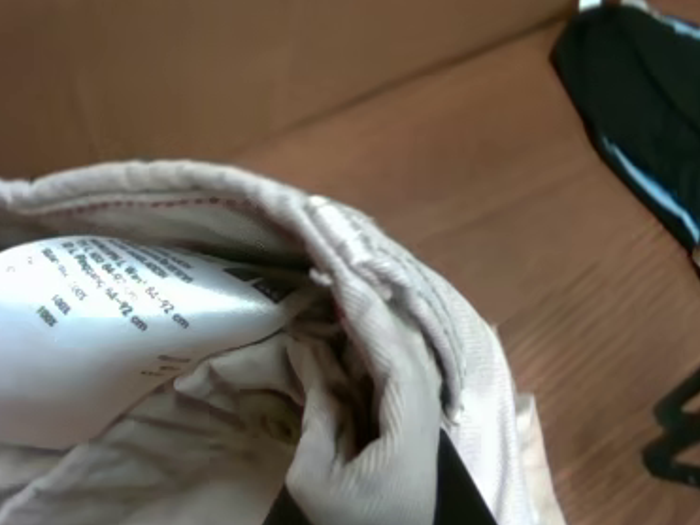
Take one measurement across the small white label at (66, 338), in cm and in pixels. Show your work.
Real span: about 4.2 cm
Edges: (15, 247), (112, 418)
Span in pixels = sqrt((112 - 15)^2 + (418 - 247)^2) = 197 px
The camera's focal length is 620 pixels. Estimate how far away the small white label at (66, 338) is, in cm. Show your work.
Distance from the camera = focal length * real span / span in pixels = 620 * 4.2 / 197 = 13.2 cm
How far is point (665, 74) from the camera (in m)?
0.659
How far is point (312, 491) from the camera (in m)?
0.070
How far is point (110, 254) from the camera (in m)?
0.128
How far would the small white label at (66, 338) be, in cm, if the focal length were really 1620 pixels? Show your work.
Distance from the camera = focal length * real span / span in pixels = 1620 * 4.2 / 197 = 34.5 cm
